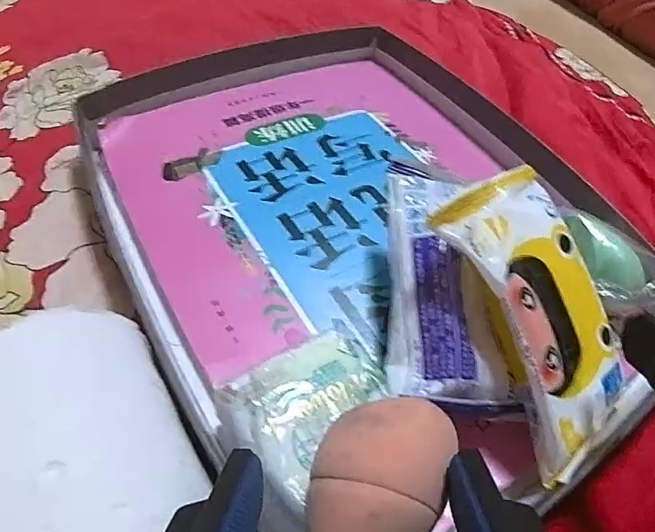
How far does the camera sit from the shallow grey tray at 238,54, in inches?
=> approximately 11.9 in
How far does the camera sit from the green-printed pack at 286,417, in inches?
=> approximately 5.9 in
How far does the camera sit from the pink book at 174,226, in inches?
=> approximately 9.2 in
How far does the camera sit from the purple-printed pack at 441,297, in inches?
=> approximately 6.8 in
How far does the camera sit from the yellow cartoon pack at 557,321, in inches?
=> approximately 6.7 in
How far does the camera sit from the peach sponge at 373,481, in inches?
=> approximately 4.3 in
